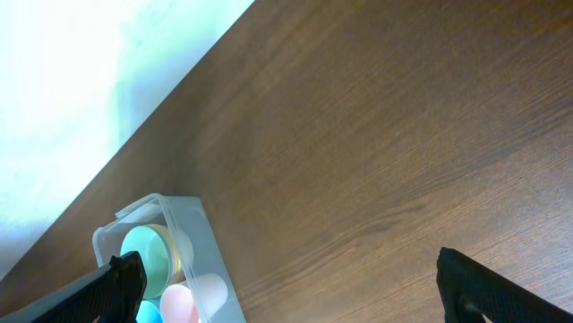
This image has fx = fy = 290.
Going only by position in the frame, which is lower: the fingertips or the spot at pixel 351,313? the spot at pixel 351,313
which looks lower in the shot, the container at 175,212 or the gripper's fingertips the gripper's fingertips
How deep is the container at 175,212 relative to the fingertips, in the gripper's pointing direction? 30.4 centimetres
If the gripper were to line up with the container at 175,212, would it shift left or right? left
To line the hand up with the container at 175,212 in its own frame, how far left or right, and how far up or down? 17.0 centimetres to the left, 18.9 centimetres down
